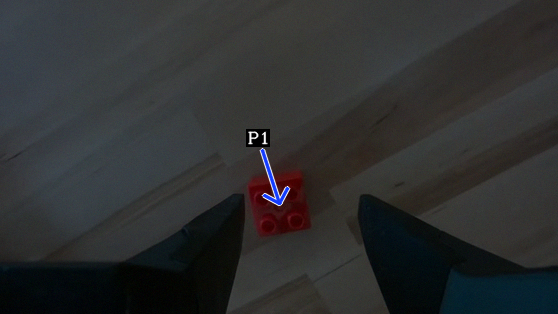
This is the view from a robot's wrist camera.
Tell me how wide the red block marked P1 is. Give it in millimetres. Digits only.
32
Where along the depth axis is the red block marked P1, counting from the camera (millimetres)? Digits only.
160
